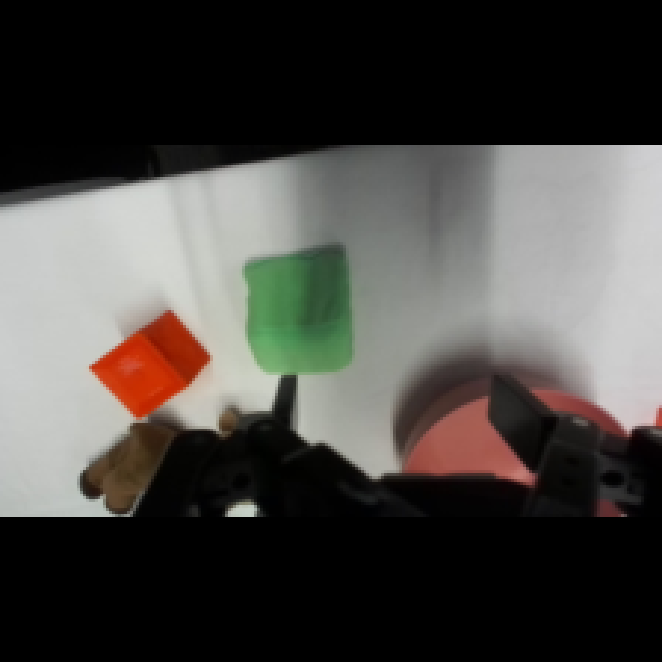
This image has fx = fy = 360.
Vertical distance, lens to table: 11.3 inches.
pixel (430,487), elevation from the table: 8.6 inches.
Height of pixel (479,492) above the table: 8.7 inches.
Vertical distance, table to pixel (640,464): 7.9 inches.
